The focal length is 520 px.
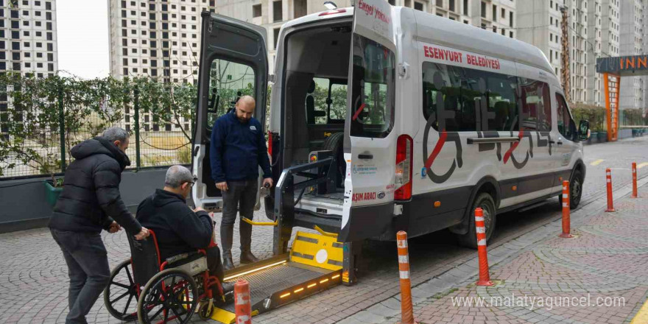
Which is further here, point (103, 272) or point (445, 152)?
point (445, 152)

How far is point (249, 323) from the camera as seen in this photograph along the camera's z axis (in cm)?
297

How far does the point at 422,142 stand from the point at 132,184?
20.2 ft

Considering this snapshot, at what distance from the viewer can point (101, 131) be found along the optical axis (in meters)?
9.64

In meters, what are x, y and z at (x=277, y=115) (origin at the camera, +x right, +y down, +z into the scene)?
(-0.58, -0.59, 6.55)

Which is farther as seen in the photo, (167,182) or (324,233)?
(324,233)

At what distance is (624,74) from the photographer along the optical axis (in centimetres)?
3588

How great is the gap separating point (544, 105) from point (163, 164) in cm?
703

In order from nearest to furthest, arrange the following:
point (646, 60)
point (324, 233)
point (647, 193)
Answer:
point (324, 233), point (647, 193), point (646, 60)

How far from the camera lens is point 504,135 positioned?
698cm

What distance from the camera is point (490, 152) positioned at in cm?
667

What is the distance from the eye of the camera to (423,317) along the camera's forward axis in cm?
457

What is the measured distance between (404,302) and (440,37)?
3.10 m

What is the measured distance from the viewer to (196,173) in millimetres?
6086

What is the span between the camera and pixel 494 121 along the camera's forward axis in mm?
6828

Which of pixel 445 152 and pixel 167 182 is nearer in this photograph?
pixel 167 182

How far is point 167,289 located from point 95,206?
849 millimetres

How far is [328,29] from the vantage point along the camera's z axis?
606cm

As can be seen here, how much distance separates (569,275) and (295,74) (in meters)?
3.91

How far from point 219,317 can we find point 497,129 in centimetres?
434

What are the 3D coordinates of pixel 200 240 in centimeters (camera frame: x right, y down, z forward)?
(-99, 63, 421)

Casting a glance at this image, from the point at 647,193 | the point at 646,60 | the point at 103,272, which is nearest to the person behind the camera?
the point at 103,272

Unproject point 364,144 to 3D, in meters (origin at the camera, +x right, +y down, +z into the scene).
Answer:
(0.38, -0.17, 5.00)
